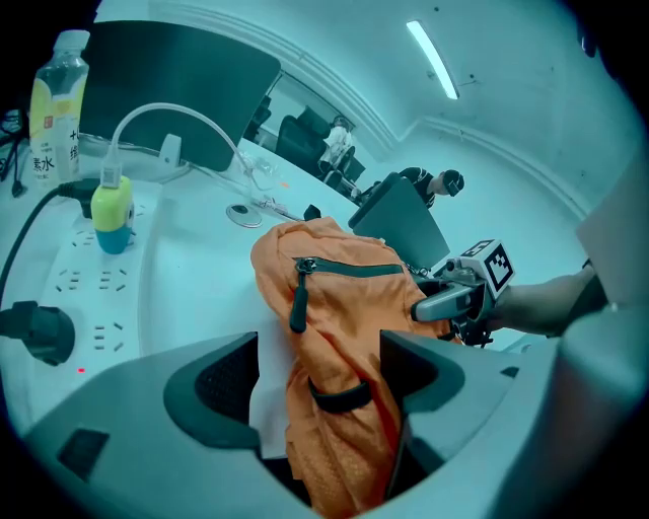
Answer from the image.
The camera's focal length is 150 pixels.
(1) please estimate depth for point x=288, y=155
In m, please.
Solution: 1.060 m
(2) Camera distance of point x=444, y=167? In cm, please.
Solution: 188.2 cm
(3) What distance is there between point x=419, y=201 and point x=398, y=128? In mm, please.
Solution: 3203 mm
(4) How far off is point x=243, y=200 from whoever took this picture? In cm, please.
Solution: 27.1 cm
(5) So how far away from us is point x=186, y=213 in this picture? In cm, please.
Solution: 16.8 cm
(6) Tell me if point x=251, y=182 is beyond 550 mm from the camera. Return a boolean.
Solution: false
